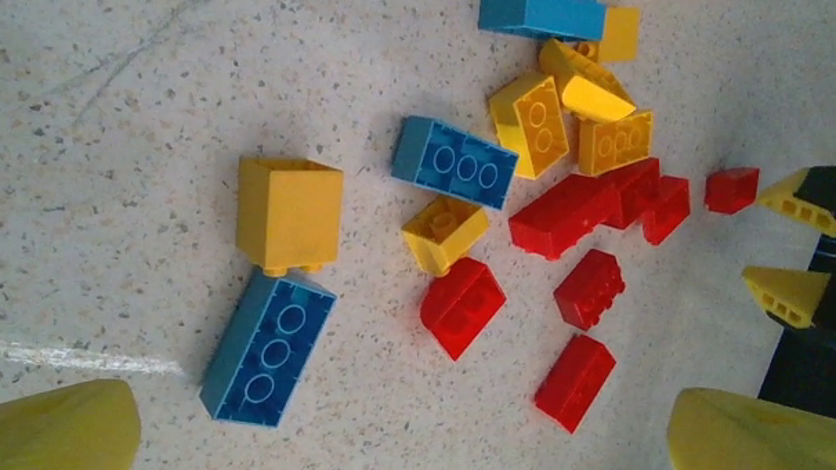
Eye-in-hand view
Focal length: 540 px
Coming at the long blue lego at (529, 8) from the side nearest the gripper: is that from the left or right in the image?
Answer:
left
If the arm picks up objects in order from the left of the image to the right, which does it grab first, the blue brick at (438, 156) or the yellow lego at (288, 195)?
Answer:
the yellow lego
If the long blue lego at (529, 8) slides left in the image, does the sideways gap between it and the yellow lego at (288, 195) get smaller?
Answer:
yes
